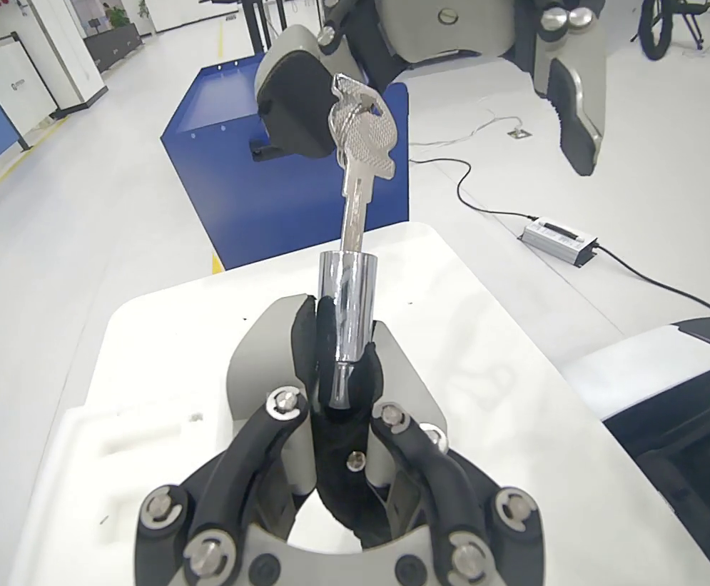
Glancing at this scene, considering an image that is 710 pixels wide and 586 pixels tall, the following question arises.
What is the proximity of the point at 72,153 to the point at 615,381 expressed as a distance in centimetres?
474.9

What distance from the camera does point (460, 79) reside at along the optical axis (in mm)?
3436

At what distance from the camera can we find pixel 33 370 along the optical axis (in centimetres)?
132.0

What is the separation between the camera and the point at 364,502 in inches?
4.10

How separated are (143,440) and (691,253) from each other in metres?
1.951

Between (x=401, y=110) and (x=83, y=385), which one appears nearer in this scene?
(x=401, y=110)

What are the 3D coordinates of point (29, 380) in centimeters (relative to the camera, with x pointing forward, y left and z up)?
(128.9, 136.0, -35.3)

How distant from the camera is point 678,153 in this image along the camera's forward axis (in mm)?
1992

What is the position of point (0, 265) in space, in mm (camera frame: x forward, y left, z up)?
(2029, 2283, 197)

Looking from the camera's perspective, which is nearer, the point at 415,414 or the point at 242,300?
the point at 415,414

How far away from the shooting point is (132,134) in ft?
11.709

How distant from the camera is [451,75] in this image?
358.5 centimetres

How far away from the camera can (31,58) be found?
171.75 inches

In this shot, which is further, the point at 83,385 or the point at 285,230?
the point at 83,385

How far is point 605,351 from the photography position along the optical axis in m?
0.725

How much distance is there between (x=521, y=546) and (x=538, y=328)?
1.318 m

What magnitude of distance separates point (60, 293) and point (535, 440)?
7.253ft

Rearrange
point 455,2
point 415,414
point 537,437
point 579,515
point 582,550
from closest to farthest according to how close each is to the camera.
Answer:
1. point 415,414
2. point 455,2
3. point 582,550
4. point 579,515
5. point 537,437

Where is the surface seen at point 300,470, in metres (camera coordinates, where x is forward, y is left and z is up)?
(0.087, 0.015, -0.048)

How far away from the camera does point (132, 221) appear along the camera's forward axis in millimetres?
2170

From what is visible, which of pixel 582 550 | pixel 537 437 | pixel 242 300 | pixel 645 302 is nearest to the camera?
pixel 582 550

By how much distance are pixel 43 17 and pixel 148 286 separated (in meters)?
5.285

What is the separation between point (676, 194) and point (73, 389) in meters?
2.858
